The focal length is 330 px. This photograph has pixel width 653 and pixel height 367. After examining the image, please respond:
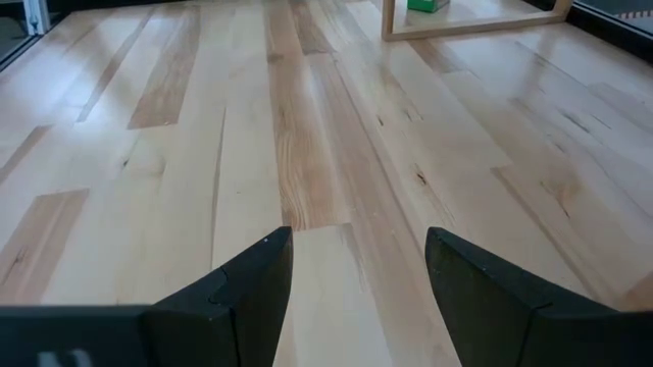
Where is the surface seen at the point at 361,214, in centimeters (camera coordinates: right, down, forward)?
(2.0, 1.8, 22.0)

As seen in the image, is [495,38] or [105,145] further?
[495,38]

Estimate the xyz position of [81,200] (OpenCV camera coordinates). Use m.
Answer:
(-0.181, 0.009, 0.237)

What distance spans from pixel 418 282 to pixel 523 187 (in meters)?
0.11

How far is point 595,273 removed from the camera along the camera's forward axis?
18.2 centimetres

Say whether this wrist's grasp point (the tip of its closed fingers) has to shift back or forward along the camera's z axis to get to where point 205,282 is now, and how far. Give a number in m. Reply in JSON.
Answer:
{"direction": "back", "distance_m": 0.041}

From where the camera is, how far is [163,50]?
1.410ft

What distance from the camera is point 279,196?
234 mm

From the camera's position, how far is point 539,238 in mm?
200

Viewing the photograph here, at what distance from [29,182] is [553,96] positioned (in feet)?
1.50

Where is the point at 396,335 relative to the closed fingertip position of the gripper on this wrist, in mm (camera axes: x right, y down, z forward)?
(21, 54, 53)

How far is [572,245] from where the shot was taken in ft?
0.64

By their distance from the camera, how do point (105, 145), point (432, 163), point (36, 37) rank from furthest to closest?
point (36, 37) → point (105, 145) → point (432, 163)

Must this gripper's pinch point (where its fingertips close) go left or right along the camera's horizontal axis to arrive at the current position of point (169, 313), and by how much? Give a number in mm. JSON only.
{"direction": "left", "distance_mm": 31}

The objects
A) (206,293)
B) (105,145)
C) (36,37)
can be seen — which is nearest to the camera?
(206,293)

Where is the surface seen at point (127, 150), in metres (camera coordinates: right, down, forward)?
(-0.174, -0.032, 0.279)

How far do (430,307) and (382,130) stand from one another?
0.16m

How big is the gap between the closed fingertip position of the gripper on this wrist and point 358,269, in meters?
0.09

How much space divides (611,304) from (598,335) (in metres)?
0.17

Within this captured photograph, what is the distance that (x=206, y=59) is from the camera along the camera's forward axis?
402 millimetres

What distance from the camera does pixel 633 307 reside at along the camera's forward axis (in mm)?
169

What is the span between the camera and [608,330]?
43mm

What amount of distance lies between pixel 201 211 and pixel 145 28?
0.41 meters

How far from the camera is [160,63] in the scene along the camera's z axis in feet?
1.31

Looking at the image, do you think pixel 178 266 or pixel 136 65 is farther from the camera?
pixel 136 65

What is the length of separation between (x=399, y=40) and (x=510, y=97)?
168 millimetres

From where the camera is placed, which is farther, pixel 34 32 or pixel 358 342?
pixel 34 32
